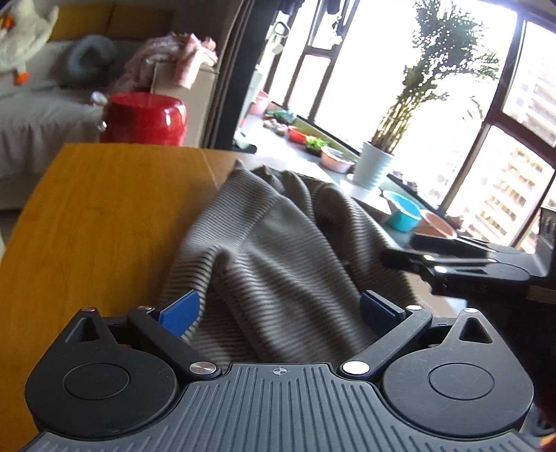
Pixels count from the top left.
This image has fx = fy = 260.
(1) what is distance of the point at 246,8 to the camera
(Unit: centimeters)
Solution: Roughly 83.6 centimeters.
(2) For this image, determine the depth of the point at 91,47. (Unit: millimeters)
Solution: Roughly 809 millimeters.
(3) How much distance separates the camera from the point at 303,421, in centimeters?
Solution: Roughly 4.4 centimeters.
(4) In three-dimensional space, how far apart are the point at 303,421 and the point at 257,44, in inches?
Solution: Roughly 65.3 inches.
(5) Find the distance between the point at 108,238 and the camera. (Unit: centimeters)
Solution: Roughly 21.9 centimeters.
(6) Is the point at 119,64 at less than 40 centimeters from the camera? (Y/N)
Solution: N.
